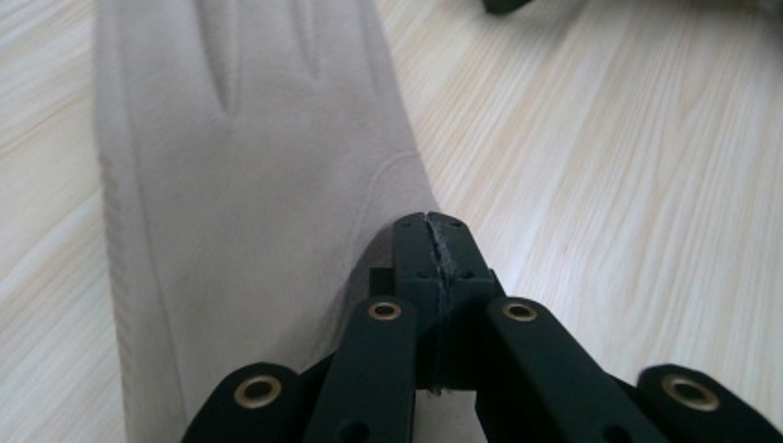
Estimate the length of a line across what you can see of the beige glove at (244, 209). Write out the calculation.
Actual size ≈ 8.9 cm
Edge pixels: (108, 223), (430, 191)
Size in the image = √((430 − 108)² + (223 − 191)²) = 324 px
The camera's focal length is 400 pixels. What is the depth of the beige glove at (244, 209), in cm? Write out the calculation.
Distance from the camera = focal length × actual size ÷ size in the image = 400 × 8.9 ÷ 324 = 11.0 cm
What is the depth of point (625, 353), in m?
0.13
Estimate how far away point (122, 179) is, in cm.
10.5
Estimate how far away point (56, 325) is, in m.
0.10
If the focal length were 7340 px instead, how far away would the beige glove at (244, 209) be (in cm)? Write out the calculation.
Distance from the camera = focal length × actual size ÷ size in the image = 7340 × 8.9 ÷ 324 = 201.6 cm
